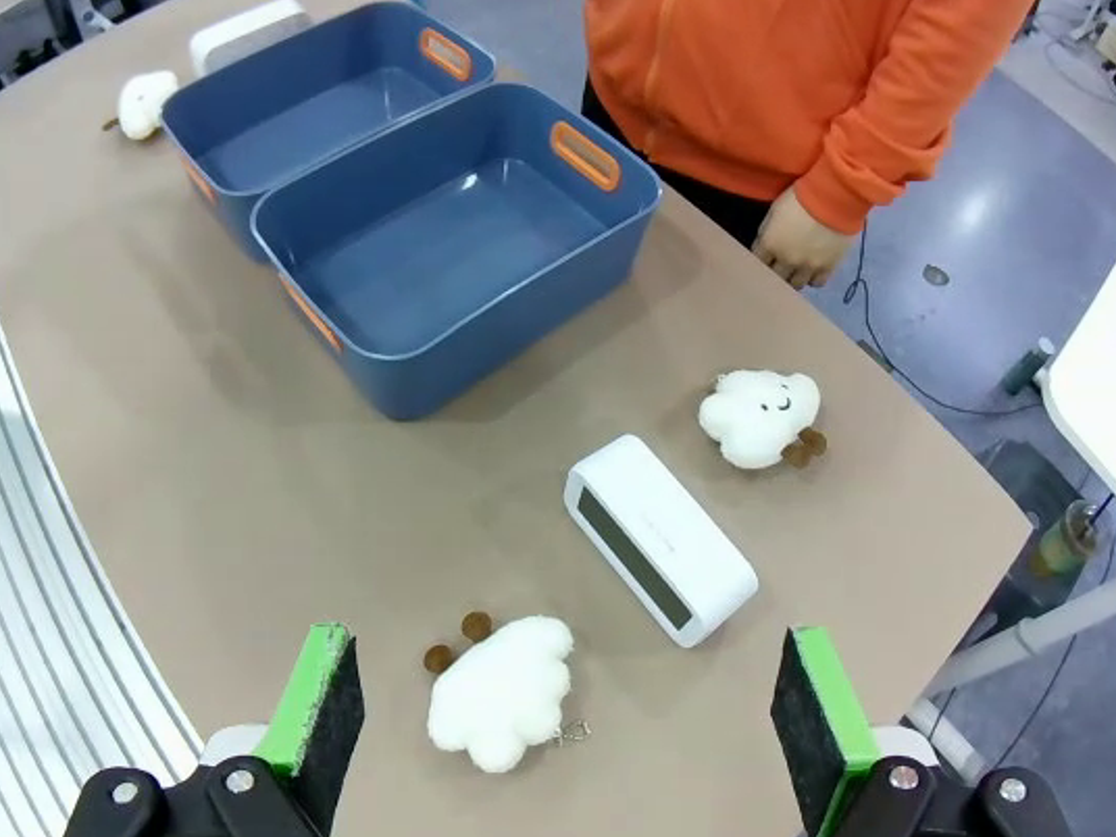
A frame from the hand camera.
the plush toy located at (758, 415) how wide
Approx. 0.087 m.
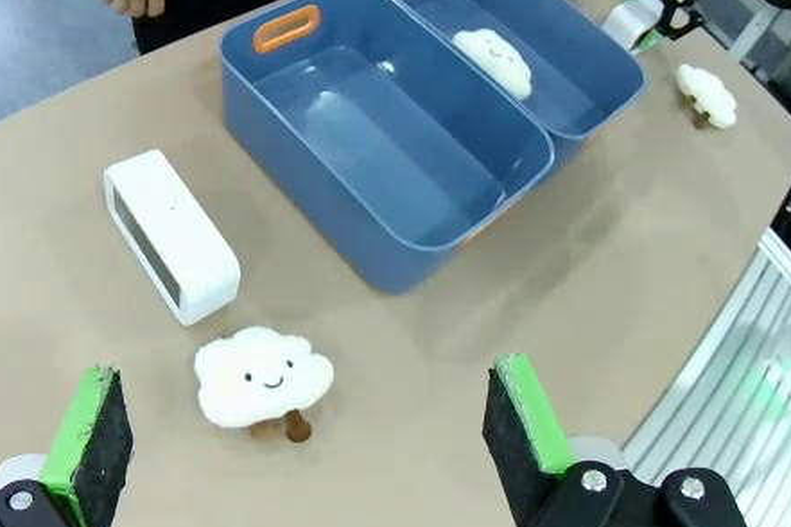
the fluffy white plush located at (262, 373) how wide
Approx. 0.096 m.
